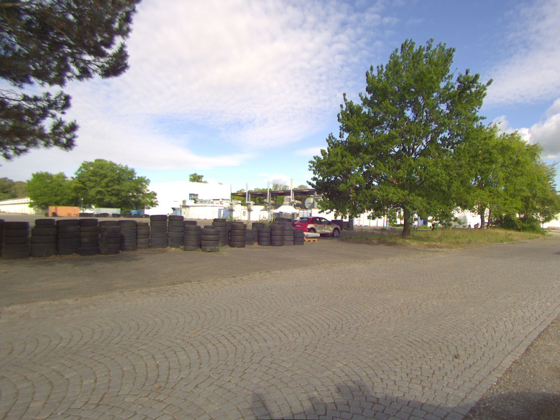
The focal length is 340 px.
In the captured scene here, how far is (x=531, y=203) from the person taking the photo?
36.0 meters

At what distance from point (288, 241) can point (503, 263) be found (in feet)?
31.7

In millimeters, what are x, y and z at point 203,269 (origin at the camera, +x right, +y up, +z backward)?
(-1911, -1427, -8681)

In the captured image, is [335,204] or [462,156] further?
[335,204]

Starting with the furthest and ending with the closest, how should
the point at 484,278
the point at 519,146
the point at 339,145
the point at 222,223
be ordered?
1. the point at 519,146
2. the point at 339,145
3. the point at 222,223
4. the point at 484,278

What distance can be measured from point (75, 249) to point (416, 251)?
44.0ft

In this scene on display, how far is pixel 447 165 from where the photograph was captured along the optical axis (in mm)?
18118

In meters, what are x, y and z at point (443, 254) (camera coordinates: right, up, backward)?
(6.59, -1.74, -13.68)

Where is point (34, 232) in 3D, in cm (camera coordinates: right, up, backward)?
(-779, -69, -1118)

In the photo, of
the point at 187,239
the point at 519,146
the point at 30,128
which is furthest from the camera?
the point at 519,146

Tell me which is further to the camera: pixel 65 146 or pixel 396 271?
pixel 396 271

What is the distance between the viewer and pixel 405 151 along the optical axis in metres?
21.2

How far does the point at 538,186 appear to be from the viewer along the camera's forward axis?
31.1 m

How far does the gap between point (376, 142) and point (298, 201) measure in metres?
59.6

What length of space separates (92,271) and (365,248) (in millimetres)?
10770

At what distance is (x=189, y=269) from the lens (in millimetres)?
8619

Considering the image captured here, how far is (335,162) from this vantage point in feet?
64.2

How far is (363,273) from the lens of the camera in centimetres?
873

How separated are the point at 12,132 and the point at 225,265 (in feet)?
18.0

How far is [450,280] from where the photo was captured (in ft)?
26.0

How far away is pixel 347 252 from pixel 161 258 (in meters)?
6.87

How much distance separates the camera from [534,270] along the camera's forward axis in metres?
9.71

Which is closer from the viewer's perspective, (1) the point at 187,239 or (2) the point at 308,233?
(1) the point at 187,239
